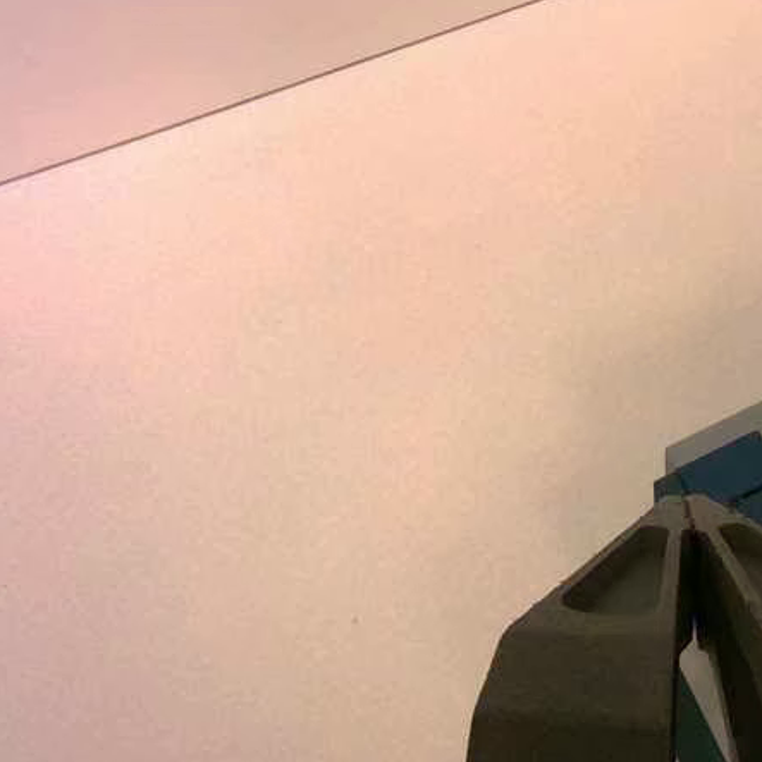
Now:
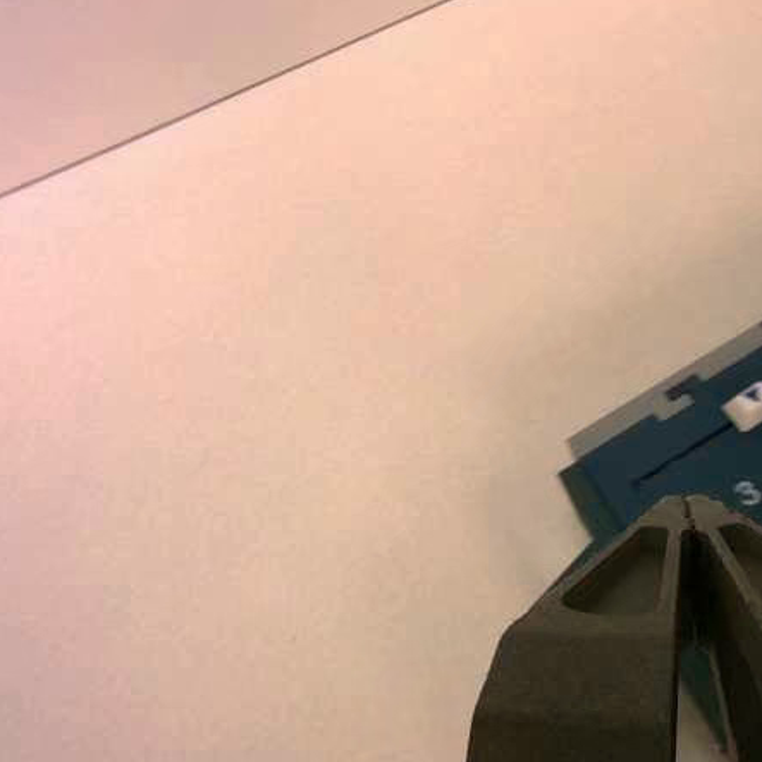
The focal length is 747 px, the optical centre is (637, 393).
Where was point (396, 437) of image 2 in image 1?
[475, 427]
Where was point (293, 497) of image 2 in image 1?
[367, 477]
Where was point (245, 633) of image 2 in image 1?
[308, 609]
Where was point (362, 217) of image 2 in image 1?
[457, 202]
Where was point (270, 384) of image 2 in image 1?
[354, 360]
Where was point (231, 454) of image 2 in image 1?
[309, 427]
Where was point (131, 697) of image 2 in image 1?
[191, 660]
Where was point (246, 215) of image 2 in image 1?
[343, 190]
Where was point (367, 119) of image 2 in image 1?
[470, 105]
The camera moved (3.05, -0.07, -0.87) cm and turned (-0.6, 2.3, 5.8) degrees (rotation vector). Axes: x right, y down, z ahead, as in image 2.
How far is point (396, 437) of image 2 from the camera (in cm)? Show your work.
Same point in image 1: (475, 427)
Lens distortion: small
Without the rotation = (475, 427) rotated by (0.6, -2.3, -5.8) degrees = (447, 437)
Parallax in x = 447 − 396 = 51 px
Pixels from centre = 447 − 637 = -190 px
Depth = (focal length × move right − pixels from centre × move ahead) ÷ parallax = (747 × 3.05 − (-190) × (-0.87)) ÷ 51 = (2278.35 − 165.3) ÷ 51 = 2113.05 ÷ 51 = 41.4 cm
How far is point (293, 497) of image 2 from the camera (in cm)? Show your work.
Same point in image 1: (367, 477)
Lens distortion: small
Without the rotation = (367, 477) rotated by (0.6, -2.3, -5.8) degrees = (343, 499)
Parallax in x = 343 − 293 = 50 px
Pixels from centre = 343 − 637 = -294 px
Depth = (focal length × move right − pixels from centre × move ahead) ÷ parallax = (747 × 3.05 − (-294) × (-0.87)) ÷ 50 = (2278.35 − 255.78) ÷ 50 = 2022.57 ÷ 50 = 40.5 cm
